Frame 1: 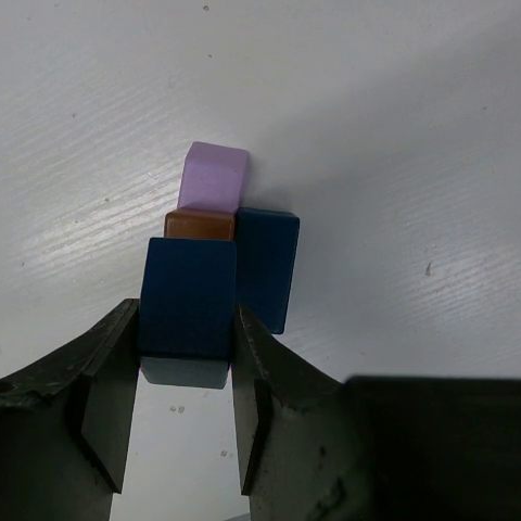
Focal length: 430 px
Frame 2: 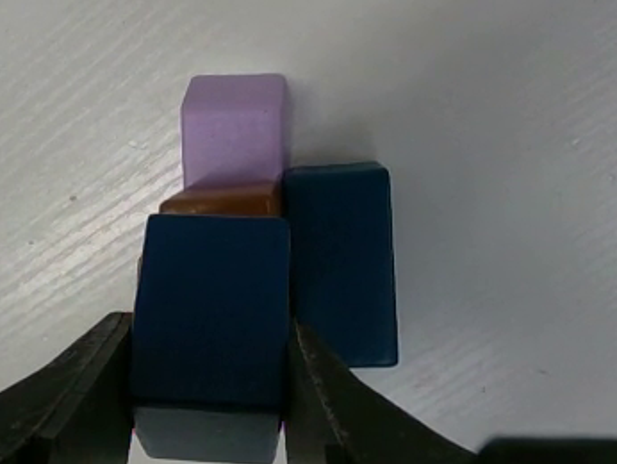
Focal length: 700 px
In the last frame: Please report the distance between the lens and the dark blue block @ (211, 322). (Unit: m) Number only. 0.131
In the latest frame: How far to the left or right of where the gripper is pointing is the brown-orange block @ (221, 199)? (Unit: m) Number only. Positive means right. 0.002
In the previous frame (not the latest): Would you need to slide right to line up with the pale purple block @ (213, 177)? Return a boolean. true
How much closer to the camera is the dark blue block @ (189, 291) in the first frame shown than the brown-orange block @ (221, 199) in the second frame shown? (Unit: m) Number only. 0.049
